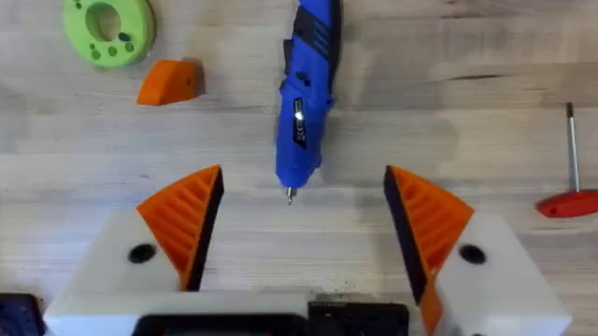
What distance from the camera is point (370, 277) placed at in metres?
0.426

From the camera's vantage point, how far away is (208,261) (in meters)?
0.434

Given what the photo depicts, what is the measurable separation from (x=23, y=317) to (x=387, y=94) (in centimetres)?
56.1

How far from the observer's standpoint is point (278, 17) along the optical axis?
0.352 m

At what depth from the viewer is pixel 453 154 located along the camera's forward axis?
378mm

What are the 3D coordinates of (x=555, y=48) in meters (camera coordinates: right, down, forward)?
(0.253, -0.115, 0.342)

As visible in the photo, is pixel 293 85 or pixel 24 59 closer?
pixel 293 85

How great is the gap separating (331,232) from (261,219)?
0.283 feet

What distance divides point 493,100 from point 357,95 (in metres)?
0.143

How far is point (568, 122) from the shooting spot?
1.185 feet

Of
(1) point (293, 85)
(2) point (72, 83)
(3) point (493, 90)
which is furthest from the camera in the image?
(2) point (72, 83)

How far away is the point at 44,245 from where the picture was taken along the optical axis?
445 mm

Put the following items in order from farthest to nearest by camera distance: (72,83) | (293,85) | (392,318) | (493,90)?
(392,318), (72,83), (493,90), (293,85)

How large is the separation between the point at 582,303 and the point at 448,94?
0.313m

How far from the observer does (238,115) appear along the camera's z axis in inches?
15.06

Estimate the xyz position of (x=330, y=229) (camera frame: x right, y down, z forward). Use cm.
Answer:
(3.3, 8.1, 41.2)

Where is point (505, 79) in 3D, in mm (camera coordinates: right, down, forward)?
(210, -86, 354)

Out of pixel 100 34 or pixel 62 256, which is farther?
pixel 62 256

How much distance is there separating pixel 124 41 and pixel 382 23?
26.3 centimetres

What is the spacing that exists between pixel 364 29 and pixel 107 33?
273 mm

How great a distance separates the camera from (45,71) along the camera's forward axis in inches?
15.09

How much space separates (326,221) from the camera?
1.345 ft
